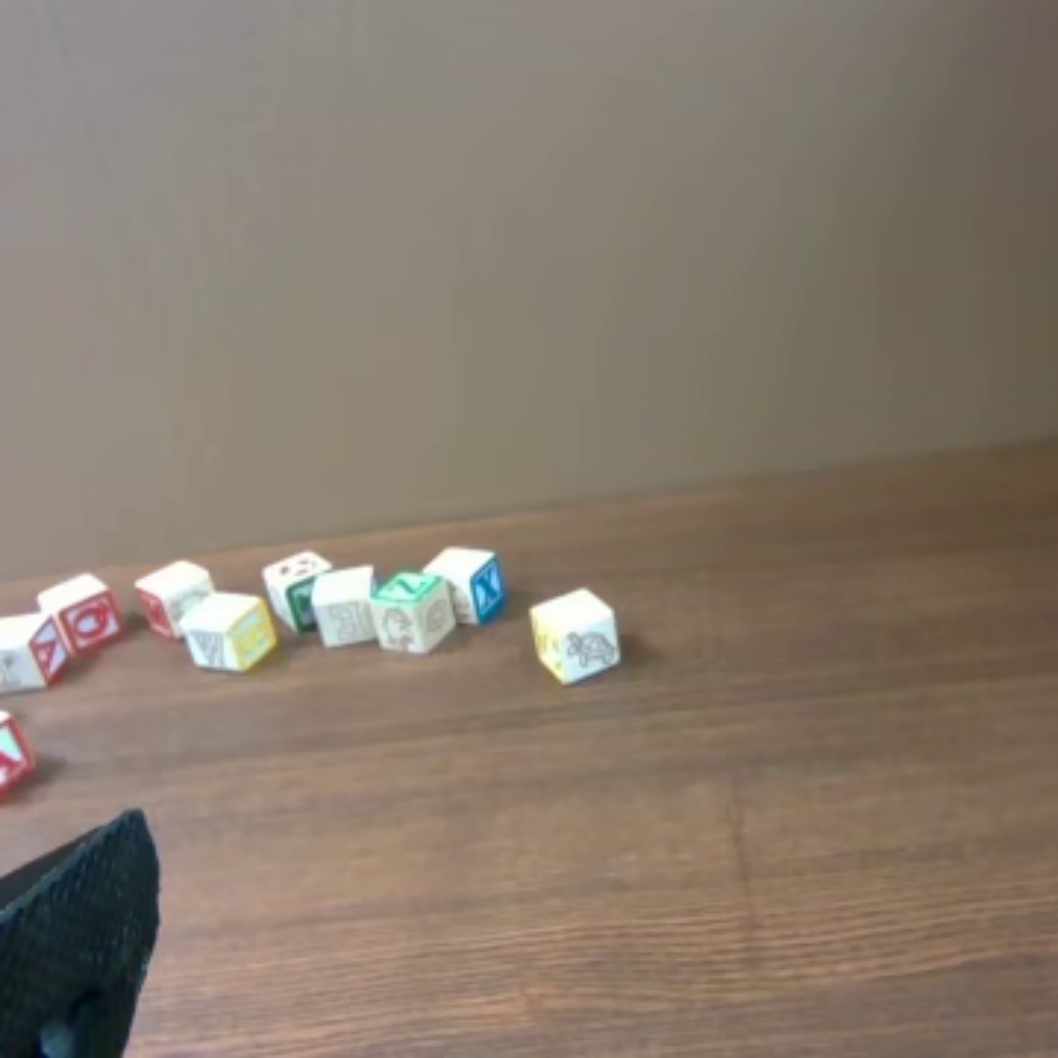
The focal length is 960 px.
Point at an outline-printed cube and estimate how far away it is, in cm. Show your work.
Location: (412, 612)
Edges: (371, 614), (451, 614)
Size in pixels = 451 − 371 = 80 px
Actual size ≈ 4.0 cm
Distance from the camera = focal length × actual size / size in pixels = 960 × 4.0 / 80 = 48.0 cm
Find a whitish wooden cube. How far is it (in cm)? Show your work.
Location: (230, 627)
Edges: (183, 631), (274, 631)
Size in pixels = 274 − 183 = 91 px
Actual size ≈ 4.5 cm
Distance from the camera = focal length × actual size / size in pixels = 960 × 4.5 / 91 = 47.5 cm
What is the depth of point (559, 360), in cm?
60.1
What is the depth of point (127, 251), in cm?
55.0
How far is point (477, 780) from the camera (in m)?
0.395
